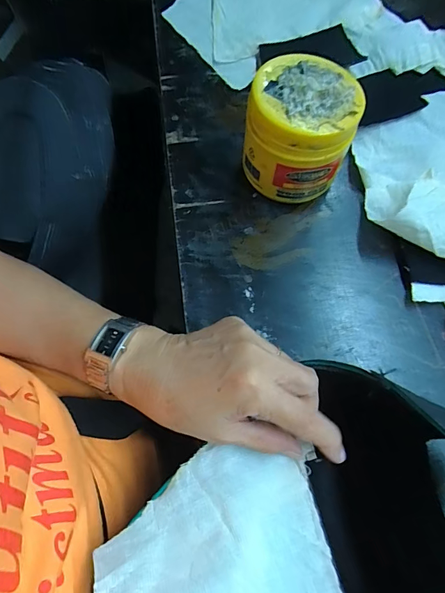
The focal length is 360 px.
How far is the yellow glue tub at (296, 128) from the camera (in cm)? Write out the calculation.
Opposite edges: (301, 53), (301, 203)
Real span ≈ 13.6 cm
Apparent span = 203 - 53 = 150 px
Depth = focal length * real span / apparent span = 360 * 13.6 / 150 = 32.6 cm
